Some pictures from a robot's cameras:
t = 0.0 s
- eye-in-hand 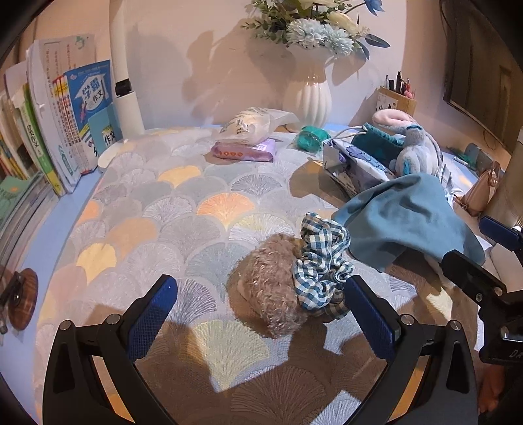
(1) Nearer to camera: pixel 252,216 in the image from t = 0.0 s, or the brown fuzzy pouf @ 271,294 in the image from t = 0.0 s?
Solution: the brown fuzzy pouf @ 271,294 in the image from t = 0.0 s
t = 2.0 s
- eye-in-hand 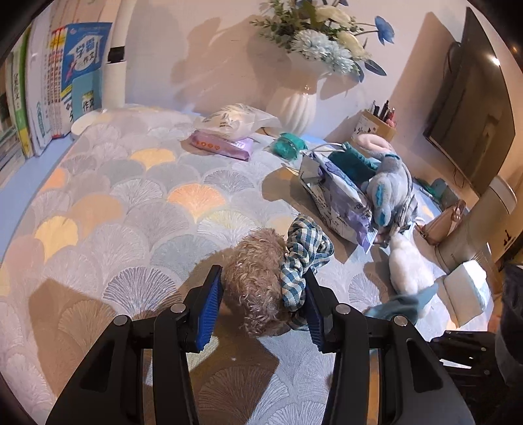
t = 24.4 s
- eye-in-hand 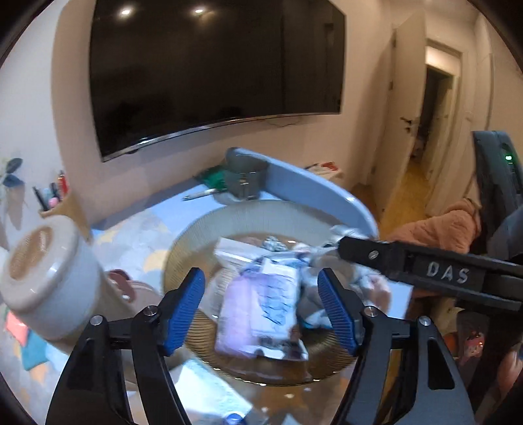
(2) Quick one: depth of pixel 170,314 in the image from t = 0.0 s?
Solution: roughly 12.1 cm
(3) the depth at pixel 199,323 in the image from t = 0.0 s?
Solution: roughly 11.8 cm
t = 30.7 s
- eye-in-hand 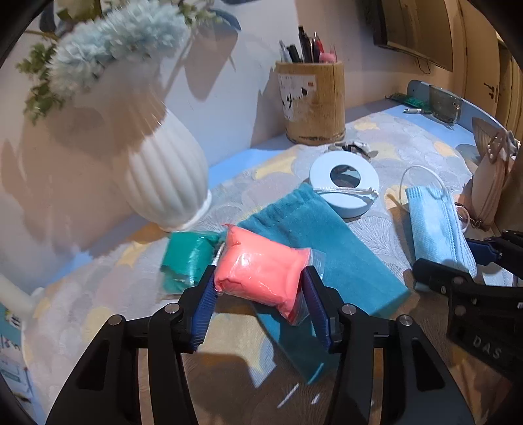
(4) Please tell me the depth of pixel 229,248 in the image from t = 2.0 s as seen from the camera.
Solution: roughly 15.9 cm
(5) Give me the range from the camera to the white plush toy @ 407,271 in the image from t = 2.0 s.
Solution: roughly 15.4 cm
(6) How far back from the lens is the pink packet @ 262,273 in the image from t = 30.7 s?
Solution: roughly 11.1 cm
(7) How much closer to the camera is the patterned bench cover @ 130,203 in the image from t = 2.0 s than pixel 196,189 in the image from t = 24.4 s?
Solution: 34.2 cm
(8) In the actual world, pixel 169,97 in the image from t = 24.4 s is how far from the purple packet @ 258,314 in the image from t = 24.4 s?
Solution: roughly 37.8 cm
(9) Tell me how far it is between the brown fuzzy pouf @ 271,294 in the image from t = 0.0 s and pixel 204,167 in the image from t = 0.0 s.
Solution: roughly 19.8 cm
